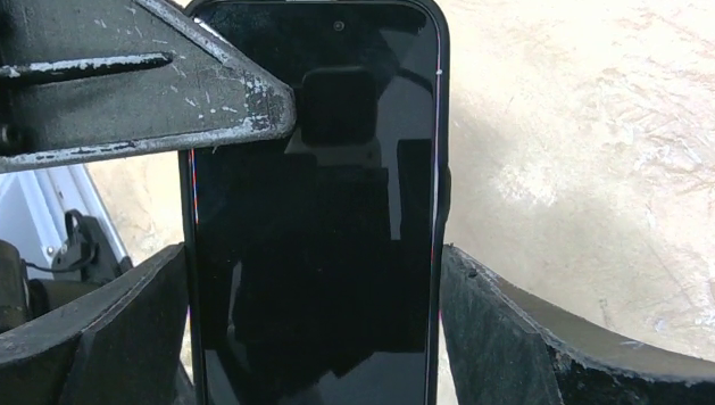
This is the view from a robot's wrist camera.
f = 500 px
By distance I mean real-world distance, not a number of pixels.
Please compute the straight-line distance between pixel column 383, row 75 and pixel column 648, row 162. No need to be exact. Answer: around 6 inches
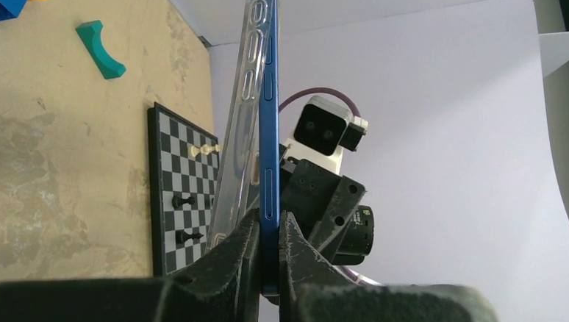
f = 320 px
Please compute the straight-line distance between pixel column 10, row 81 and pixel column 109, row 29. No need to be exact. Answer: around 8 inches
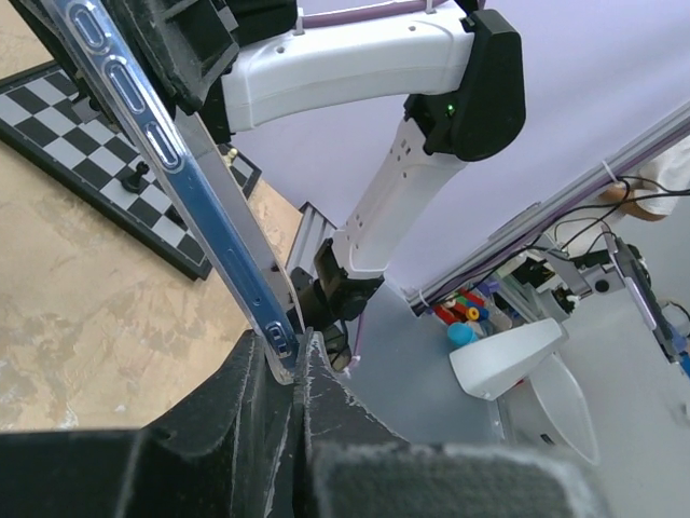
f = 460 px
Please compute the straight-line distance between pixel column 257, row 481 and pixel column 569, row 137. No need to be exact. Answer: around 32 inches
